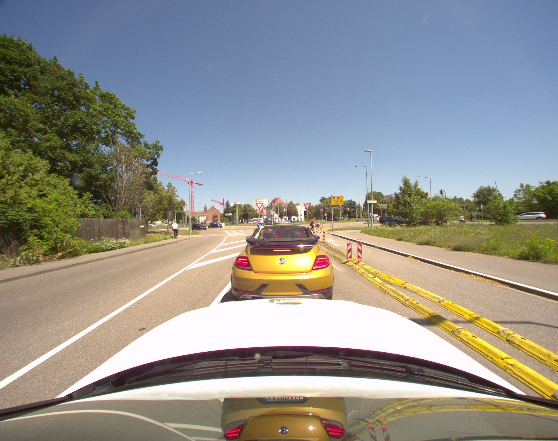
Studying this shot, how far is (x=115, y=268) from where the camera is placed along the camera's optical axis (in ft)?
25.3

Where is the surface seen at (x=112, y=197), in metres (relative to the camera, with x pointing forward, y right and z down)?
(17.20, -14.04, -1.75)

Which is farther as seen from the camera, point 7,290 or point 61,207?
point 61,207

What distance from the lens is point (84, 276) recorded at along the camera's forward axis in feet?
22.1

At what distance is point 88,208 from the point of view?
13233 mm

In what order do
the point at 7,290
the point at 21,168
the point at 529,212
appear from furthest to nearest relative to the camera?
the point at 529,212 > the point at 21,168 > the point at 7,290

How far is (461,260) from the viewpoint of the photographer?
6.79 metres

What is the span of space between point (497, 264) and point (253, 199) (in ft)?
71.8

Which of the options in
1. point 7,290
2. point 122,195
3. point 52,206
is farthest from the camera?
point 122,195

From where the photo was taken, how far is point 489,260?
21.3 feet

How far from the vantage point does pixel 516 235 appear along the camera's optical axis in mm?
11506

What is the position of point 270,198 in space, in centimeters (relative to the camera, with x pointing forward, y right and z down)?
(2602, -159, -253)

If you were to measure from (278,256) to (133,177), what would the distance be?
2404 centimetres

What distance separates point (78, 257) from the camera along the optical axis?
1059cm

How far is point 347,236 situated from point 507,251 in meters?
10.6

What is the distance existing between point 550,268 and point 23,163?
865 inches

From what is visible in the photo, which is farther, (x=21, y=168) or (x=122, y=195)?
(x=122, y=195)

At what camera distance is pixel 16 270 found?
25.2 ft

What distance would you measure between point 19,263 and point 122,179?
12726mm

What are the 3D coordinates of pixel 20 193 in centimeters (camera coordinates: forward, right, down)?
(992, -1249, -119)

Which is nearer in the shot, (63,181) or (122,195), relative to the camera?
(63,181)

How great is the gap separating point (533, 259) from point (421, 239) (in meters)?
4.63

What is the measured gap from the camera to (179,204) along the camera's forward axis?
36.2 metres
